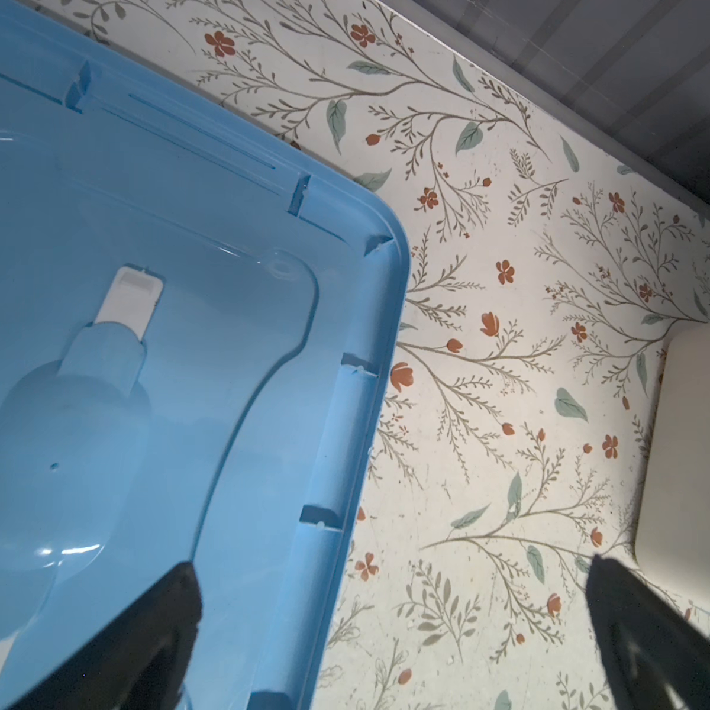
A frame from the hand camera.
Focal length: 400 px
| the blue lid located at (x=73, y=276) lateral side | Left. |
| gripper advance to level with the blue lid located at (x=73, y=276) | 10.9 centimeters. |
